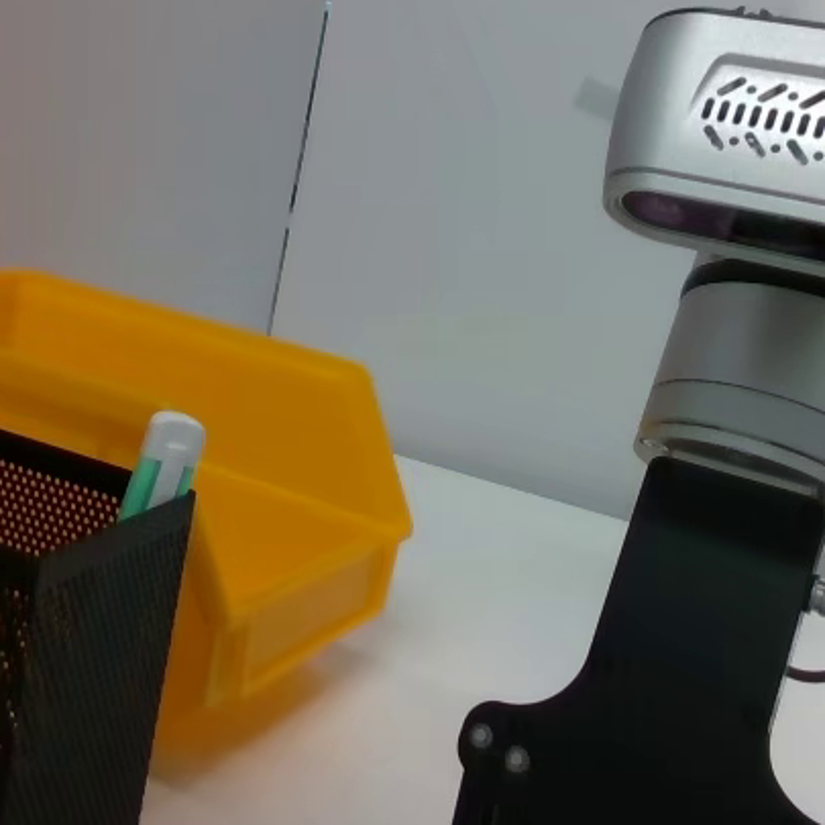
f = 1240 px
The tube appears at a camera distance of 330 mm.
Side to side, the width of the tube is about 15 mm.
Along its longest axis, the tube measures 26 mm.
